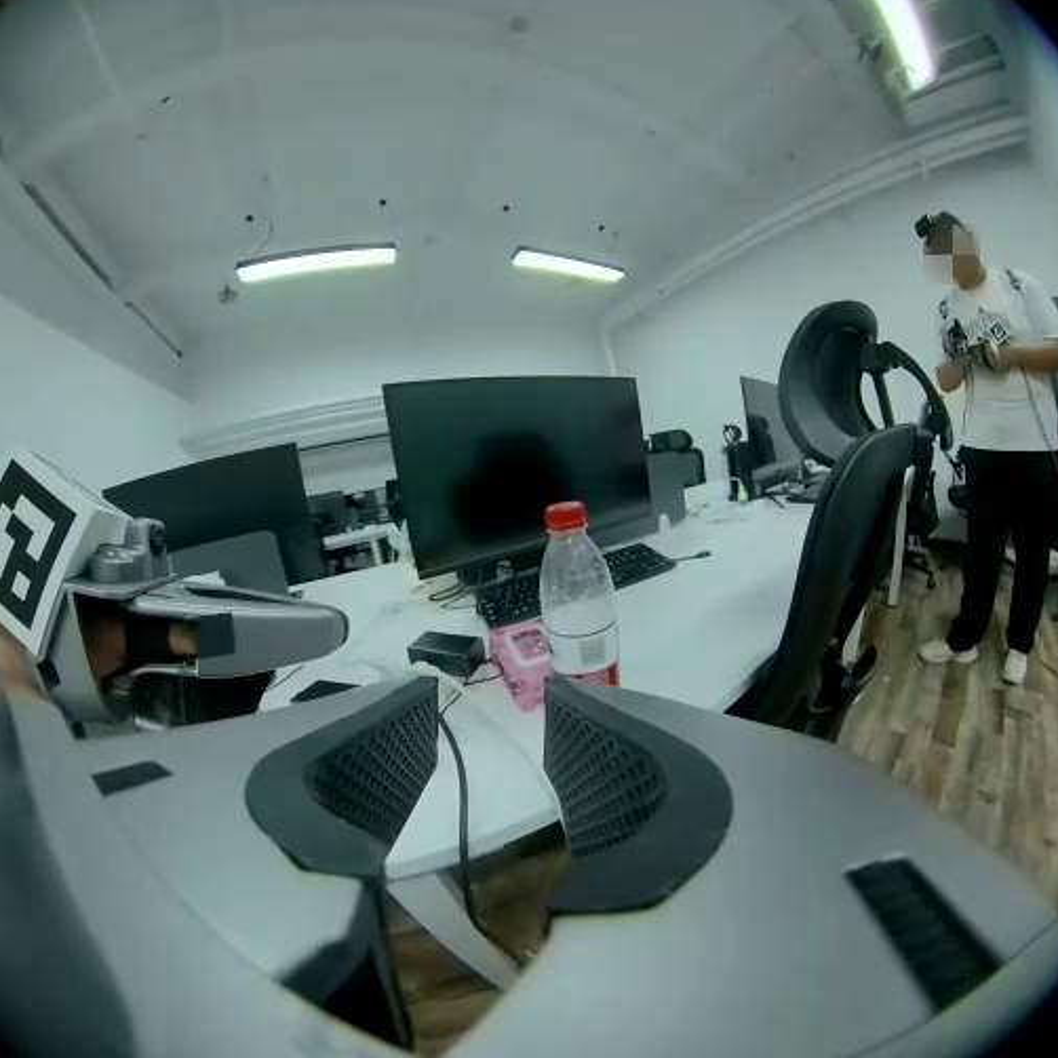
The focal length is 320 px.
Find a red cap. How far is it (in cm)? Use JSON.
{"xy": [561, 517], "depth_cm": 24.5}
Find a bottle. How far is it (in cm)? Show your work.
Position in the image: (576, 580)
Endpoints: (540, 597), (613, 591)
Size in pixels = √((613 - 540)² + (597 - 591)²) = 73 px
Real size ≈ 5.9 cm
Depth = focal length × real size / size in pixels = 320 × 5.9 / 73 = 25.9 cm
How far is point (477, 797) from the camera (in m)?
0.224
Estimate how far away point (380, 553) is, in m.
3.169
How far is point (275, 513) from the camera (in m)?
0.731
